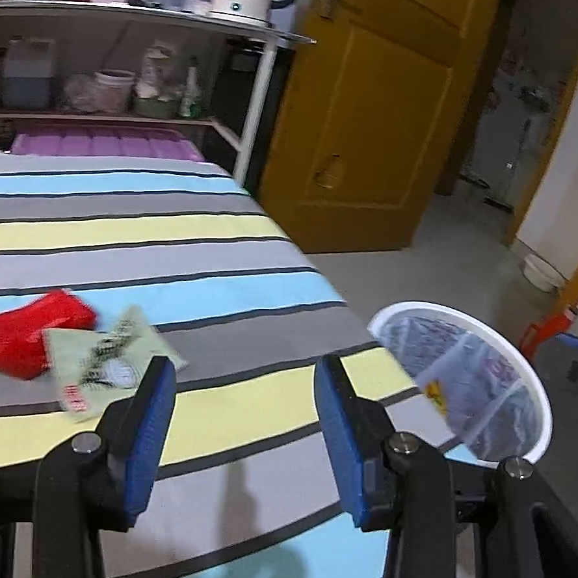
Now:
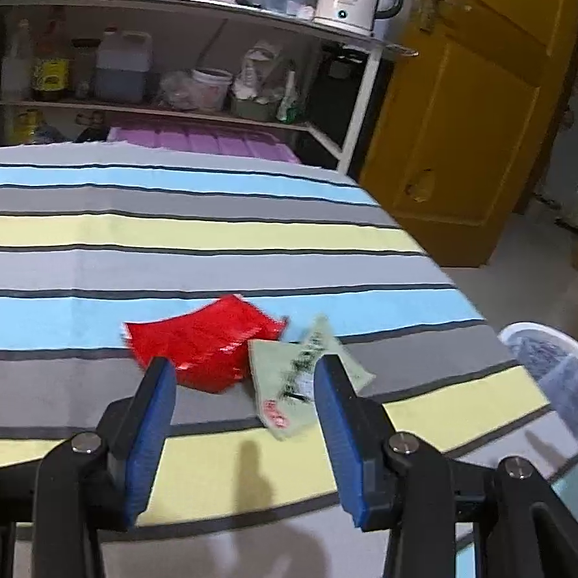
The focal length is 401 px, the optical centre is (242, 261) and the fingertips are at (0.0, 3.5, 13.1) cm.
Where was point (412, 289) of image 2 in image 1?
[259, 274]
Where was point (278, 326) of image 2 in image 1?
[90, 316]
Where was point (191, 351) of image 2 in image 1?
[2, 341]
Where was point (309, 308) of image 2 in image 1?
[132, 298]
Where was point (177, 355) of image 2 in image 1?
out of view
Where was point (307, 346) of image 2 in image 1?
[111, 334]
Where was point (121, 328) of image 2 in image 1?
out of view
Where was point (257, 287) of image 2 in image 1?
[88, 281]
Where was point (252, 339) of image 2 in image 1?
[52, 329]
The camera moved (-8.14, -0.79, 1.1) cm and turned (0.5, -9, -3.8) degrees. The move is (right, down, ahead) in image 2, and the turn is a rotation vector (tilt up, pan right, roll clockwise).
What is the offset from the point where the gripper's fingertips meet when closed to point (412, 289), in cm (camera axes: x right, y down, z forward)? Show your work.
Same point in image 1: (259, 274)
Lens distortion: too large to triangulate
Estimated depth ≈ 32.8 cm
Right of the camera ≈ 14.9 cm
Down from the camera ≈ 2.4 cm
From the fingertips = (right, down, depth) − fingertips = (14.9, 2.4, 32.8) − (0.0, 3.5, 13.1) = (14.9, -1.1, 19.7) cm
If I closed now, would that point be between the fingertips? no
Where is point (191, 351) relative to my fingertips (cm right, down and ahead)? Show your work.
Same point in image 1: (2, 341)
Lens distortion: too large to triangulate
Estimated depth ≈ 20.7 cm
Right of the camera = (x − centre x) × depth / focal length = (191 − 242) × 20.7 / 401 = -2.6 cm
Down from the camera = (y − centre y) × depth / focal length = (351 − 261) × 20.7 / 401 = 4.6 cm
From the fingertips = (right, down, depth) − fingertips = (-2.6, 4.6, 20.7) − (0.0, 3.5, 13.1) = (-2.6, 1.1, 7.6) cm
If I closed now, would that point be between the fingertips? no
